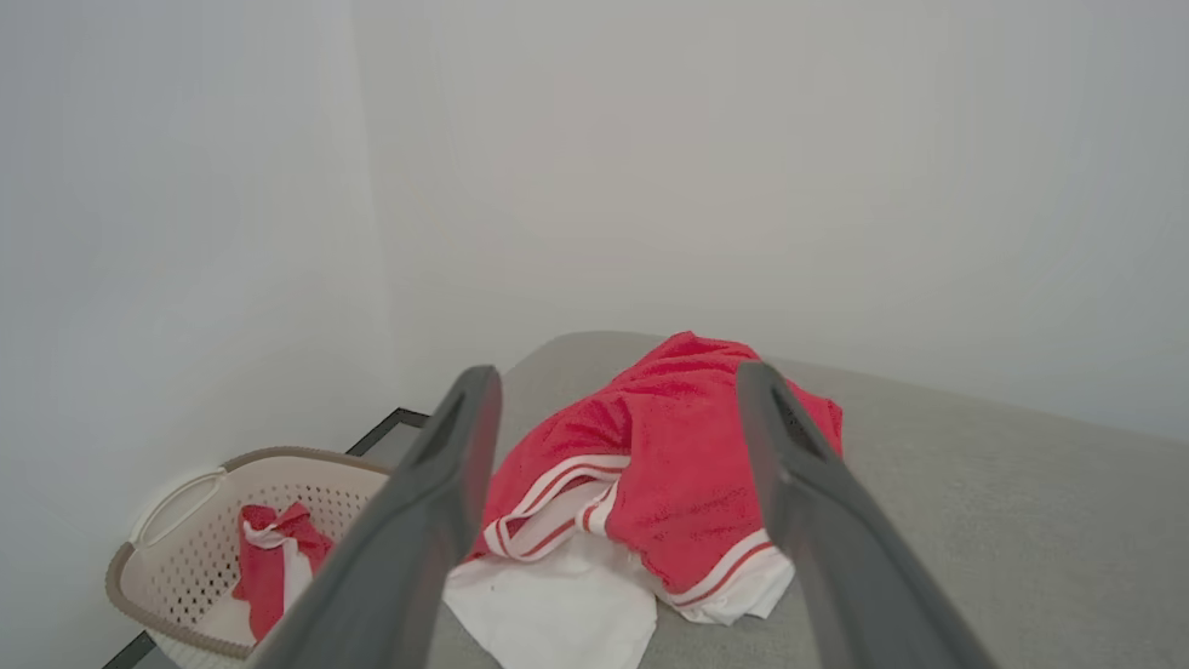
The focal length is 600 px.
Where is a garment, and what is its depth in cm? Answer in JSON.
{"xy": [623, 507], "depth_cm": 28.0}
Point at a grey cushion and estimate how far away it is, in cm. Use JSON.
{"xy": [1172, 576], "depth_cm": 32.9}
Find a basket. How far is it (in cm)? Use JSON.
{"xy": [171, 579], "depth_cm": 60.3}
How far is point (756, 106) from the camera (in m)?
0.615
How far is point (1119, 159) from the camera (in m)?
0.548
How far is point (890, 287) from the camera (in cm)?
65.4
